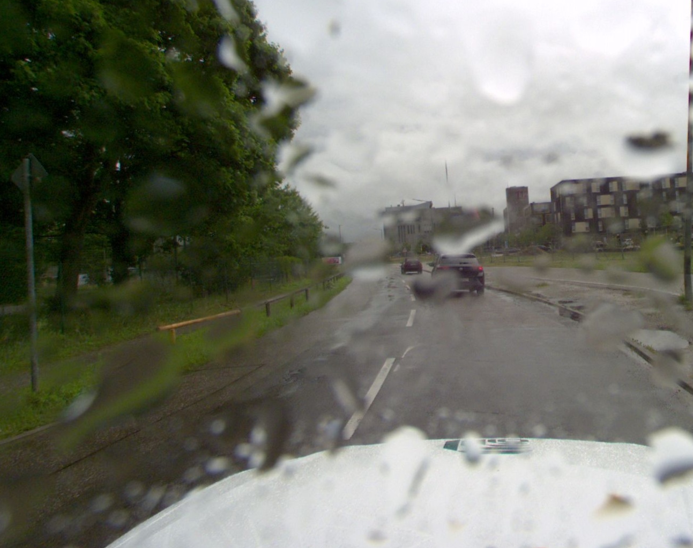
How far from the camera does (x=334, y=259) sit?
64.8 meters

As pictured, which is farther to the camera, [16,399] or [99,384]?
[99,384]

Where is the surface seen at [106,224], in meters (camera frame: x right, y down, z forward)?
(-11.52, -2.59, 30.12)

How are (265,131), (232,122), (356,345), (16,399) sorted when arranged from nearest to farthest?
(16,399)
(356,345)
(232,122)
(265,131)

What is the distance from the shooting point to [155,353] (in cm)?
1010

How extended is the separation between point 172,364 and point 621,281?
1386cm

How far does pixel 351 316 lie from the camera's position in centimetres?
1371

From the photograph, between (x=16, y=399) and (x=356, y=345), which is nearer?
(x=16, y=399)

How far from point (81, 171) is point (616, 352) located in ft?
60.3

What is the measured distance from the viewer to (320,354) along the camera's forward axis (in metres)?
8.80

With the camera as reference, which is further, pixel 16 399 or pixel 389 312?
pixel 389 312

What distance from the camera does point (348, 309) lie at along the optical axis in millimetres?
16475

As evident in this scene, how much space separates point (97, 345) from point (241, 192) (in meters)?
5.43

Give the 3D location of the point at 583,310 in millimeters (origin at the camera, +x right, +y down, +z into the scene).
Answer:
(5529, 885, 11305)

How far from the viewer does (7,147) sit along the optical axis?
1419 centimetres

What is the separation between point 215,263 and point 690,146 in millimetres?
26796

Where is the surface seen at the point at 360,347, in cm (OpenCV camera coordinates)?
(31, 118, 885)

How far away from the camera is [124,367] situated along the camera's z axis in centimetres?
922

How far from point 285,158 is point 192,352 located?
12302 millimetres

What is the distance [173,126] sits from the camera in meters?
14.5

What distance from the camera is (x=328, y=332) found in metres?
11.2

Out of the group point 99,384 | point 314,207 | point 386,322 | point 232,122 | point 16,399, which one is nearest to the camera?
point 16,399

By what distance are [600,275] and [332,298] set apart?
11.2 meters
